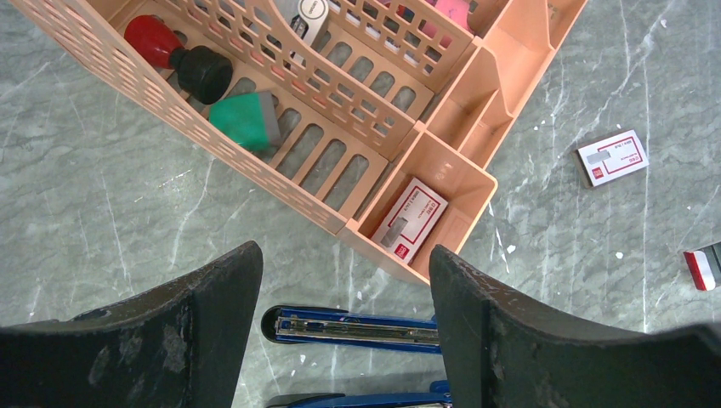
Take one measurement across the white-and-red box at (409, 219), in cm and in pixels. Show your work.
Real size ≈ 3.8 cm
Opposite edges: (392, 207), (429, 233)
Apparent size = sqrt((429 - 392)^2 + (233 - 207)^2) = 45 px
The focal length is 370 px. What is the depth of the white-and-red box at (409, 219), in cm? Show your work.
Depth = focal length * real size / apparent size = 370 * 3.8 / 45 = 31.2 cm
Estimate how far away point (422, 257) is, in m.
0.296
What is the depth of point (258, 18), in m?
0.246
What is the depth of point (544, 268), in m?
0.335
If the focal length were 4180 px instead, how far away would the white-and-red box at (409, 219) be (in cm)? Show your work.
Depth = focal length * real size / apparent size = 4180 * 3.8 / 45 = 353.0 cm
